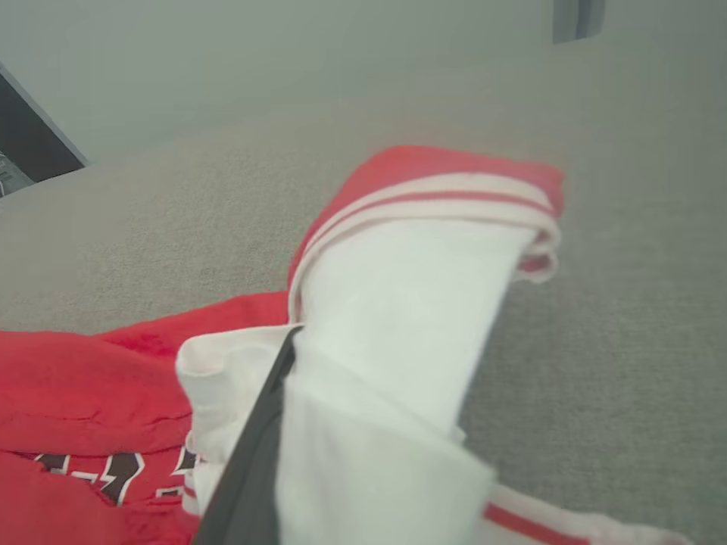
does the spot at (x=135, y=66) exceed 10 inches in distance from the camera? yes
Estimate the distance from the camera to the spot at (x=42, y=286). 10.9 inches
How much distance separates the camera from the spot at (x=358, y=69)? 24.2 inches
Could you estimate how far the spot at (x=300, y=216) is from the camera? 9.5 inches
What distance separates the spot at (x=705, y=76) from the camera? 10.1 inches
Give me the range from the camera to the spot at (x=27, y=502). 5.9 inches
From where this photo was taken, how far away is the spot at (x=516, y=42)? 22.4 inches
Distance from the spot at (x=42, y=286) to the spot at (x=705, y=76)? 19.7 inches
